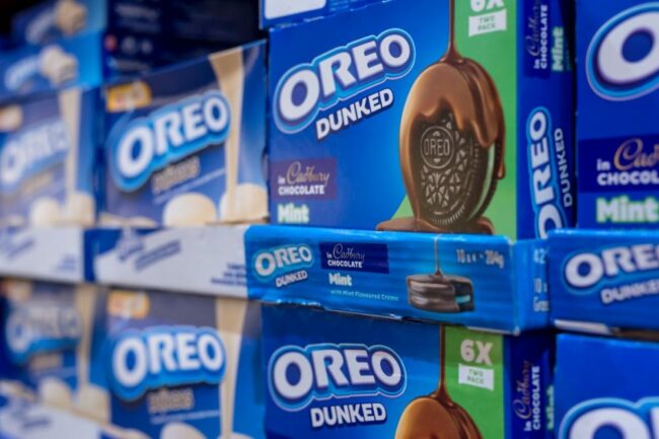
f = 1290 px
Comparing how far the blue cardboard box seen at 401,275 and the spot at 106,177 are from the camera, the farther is the spot at 106,177.
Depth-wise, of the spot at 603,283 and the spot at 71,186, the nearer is the spot at 603,283.
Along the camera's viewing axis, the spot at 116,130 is 1048 millimetres out.
